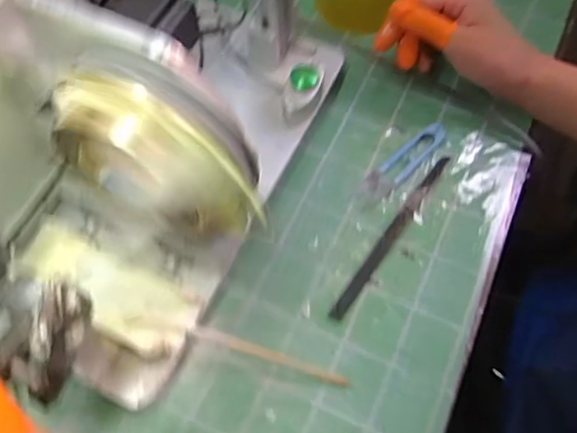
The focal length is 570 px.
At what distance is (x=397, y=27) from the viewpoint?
1.582 ft

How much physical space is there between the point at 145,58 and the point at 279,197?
0.696ft

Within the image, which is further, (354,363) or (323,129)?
(323,129)

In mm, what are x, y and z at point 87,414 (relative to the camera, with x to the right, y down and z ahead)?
(-142, 140, 401)

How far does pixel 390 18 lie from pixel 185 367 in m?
0.328

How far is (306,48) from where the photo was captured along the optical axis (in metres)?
0.522

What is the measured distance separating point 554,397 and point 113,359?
34.2cm

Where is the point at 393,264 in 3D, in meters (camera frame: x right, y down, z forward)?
(0.084, 0.038, 0.452)

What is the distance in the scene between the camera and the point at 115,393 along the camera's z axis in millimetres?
386

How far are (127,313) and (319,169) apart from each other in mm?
197

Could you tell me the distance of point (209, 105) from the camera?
0.928 ft

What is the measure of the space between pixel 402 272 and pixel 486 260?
6.9 centimetres

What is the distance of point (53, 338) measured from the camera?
30.0 cm

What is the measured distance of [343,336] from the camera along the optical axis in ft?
1.382

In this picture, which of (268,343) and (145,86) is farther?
(268,343)

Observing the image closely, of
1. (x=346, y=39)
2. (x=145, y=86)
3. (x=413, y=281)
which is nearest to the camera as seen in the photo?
(x=145, y=86)

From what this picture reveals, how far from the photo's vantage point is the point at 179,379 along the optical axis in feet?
1.329

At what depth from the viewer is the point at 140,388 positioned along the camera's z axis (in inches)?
15.35

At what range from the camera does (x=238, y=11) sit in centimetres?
53.3

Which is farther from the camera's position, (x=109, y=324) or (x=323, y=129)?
(x=323, y=129)

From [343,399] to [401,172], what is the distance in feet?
0.639

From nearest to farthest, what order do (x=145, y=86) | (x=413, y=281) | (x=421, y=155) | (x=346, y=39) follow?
1. (x=145, y=86)
2. (x=413, y=281)
3. (x=421, y=155)
4. (x=346, y=39)

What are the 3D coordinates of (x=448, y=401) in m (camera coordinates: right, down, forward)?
(0.114, 0.131, 0.404)
